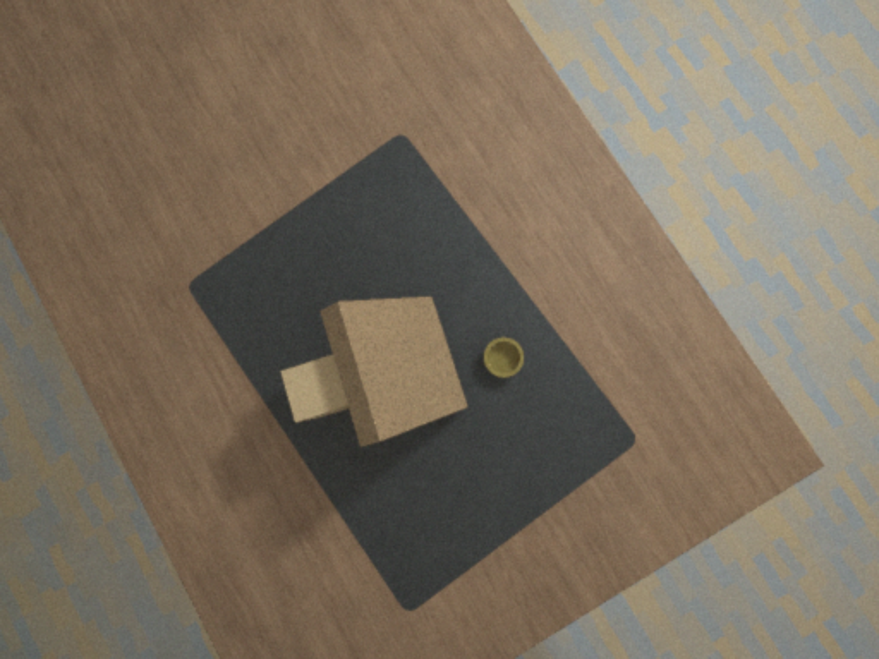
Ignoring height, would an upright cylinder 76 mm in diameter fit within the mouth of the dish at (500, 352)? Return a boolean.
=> False
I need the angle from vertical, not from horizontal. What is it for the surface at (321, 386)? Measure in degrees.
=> 90 deg.
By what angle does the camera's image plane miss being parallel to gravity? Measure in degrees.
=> 83 deg.
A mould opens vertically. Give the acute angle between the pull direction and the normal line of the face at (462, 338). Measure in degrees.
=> 0 deg.
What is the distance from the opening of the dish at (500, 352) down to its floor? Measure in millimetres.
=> 17 mm.
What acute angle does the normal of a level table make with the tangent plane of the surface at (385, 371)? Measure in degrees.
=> 35 deg.
